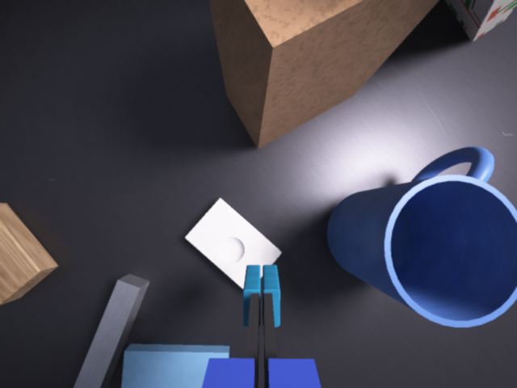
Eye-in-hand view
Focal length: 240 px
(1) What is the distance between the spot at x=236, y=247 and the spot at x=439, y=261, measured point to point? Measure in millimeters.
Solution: Roughly 146 mm.
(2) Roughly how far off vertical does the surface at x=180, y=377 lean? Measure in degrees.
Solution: Roughly 90 deg.
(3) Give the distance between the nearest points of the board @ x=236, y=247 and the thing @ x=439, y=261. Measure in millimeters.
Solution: Roughly 41 mm.
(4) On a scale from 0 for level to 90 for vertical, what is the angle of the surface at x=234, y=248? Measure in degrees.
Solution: Roughly 0 deg.
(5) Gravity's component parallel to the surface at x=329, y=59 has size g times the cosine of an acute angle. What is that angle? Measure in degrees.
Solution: Roughly 0 deg.
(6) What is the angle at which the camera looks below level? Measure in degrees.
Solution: Roughly 85 deg.
